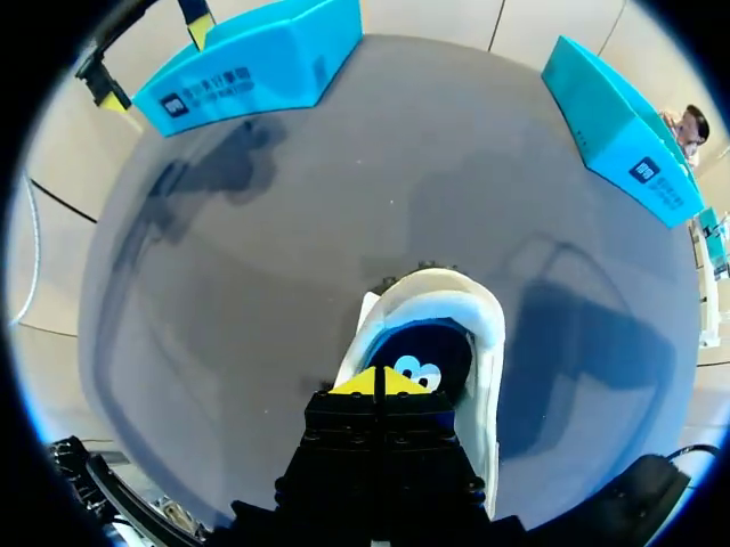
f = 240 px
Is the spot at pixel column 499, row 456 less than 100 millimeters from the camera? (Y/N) N.
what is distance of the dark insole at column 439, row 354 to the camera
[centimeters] 11.3 centimeters.
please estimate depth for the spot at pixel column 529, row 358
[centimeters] 18.8 centimeters.
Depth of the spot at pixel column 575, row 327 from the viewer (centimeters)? 19.2 centimeters.
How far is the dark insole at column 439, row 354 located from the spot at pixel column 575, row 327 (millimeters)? 196 millimeters.
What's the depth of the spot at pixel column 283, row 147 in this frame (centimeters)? 23.9 centimeters.
